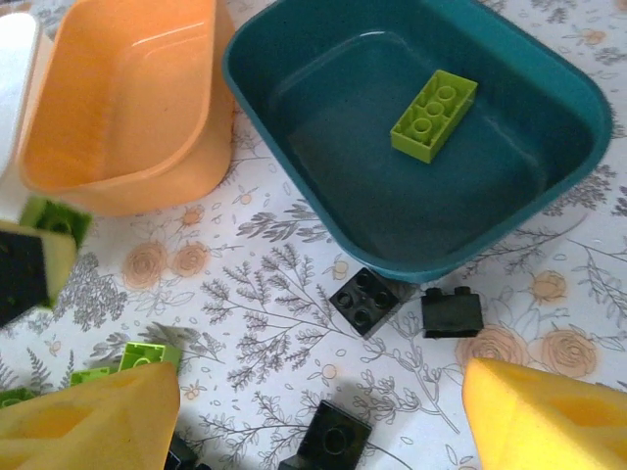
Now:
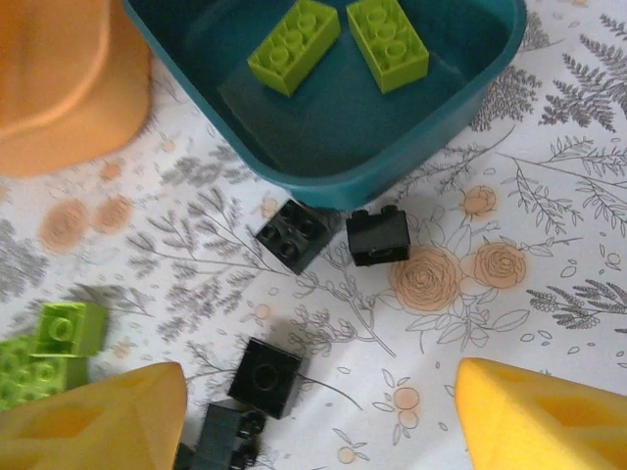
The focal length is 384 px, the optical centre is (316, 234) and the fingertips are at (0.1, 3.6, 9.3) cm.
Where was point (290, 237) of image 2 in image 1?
[363, 305]
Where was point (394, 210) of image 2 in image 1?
[467, 292]
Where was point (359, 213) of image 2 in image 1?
[432, 291]
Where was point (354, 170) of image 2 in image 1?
[437, 261]
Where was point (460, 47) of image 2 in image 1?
[538, 138]
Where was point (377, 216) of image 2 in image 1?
[451, 297]
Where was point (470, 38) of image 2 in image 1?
[550, 130]
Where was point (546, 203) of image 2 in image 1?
[618, 295]
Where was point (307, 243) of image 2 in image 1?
[379, 312]
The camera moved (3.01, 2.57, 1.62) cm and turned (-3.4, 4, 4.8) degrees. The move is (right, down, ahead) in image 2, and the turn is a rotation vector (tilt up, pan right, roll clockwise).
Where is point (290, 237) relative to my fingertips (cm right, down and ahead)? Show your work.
Match in image 1: (363, 305)
Lens distortion: small
Corrected for the turn = (363, 305) rotated by (3.4, -4, -4.8) degrees = (340, 278)
Disparity in x = 340 - 290 = 50 px
Pixels from centre = 340 - 316 = 24 px
Depth = (focal length × move right - pixels from centre × move ahead) / disparity = (384 × 3.01 - 24 × 1.62) / 50 = (1155.84 - 38.88) / 50 = 1116.96 / 50 = 22.3 cm
Right of the camera = (x - centre x) × depth / focal length = (290 - 316) × 22.3 / 384 = -1.5 cm
Down from the camera = (y - centre y) × depth / focal length = (237 - 234) × 22.3 / 384 = 0.2 cm
Offset = (right, down, depth) - fingertips = (-1.5, 0.2, 22.3) - (0.1, 3.6, 9.3) = (-1.6, -3.4, 13.0) cm
Between the fingers? no
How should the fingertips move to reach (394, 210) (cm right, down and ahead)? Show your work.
Match in image 1: (467, 292)
Lens distortion: small
Corrected for the turn = (467, 292) rotated by (3.4, -4, -4.8) degrees = (439, 256)
Disparity in y = 256 - 210 = 46 px
Pixels from centre = 256 - 234 = 22 px
Depth = (focal length × move down - pixels from centre × move ahead) / disparity = (384 × 2.57 - 22 × 1.62) / 46 = (986.88 - 35.64) / 46 = 951.24 / 46 = 20.7 cm
Right of the camera = (x - centre x) × depth / focal length = (394 - 316) × 20.7 / 384 = 4.2 cm
Down from the camera = (y - centre y) × depth / focal length = (210 - 234) × 20.7 / 384 = -1.3 cm
Offset = (right, down, depth) - fingertips = (4.2, -1.3, 20.7) - (0.1, 3.6, 9.3) = (4.1, -4.9, 11.4) cm
Between the fingers? no
